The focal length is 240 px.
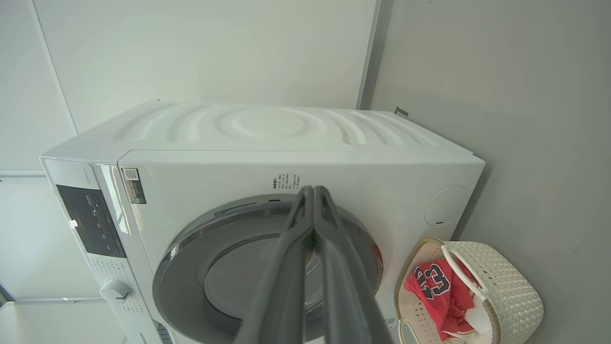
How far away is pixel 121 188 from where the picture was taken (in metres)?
0.308

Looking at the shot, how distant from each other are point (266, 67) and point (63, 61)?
0.613 meters

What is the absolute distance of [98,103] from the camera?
740 millimetres

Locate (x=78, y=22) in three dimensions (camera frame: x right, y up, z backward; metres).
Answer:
(-0.648, 0.427, -0.641)

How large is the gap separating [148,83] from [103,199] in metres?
0.577

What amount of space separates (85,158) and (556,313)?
2.095 feet

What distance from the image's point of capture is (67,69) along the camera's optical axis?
68.9 cm

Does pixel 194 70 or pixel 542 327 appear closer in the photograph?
pixel 542 327

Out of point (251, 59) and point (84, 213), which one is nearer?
point (84, 213)

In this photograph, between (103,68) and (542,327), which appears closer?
(542,327)

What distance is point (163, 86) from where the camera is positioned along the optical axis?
75.4 centimetres

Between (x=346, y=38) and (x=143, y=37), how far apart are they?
0.620 meters

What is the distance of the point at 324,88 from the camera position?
2.759ft

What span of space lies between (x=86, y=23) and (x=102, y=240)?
0.688 metres

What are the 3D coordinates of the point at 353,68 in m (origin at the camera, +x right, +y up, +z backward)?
(0.174, 0.355, -0.815)

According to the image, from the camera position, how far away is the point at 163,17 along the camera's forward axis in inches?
26.32

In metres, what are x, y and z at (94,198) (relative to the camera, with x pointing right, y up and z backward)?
(-0.288, -0.039, -0.316)

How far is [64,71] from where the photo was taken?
2.271 feet

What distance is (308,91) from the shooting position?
0.833 metres

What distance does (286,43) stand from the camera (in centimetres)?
74.8

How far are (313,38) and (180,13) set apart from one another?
1.314 ft
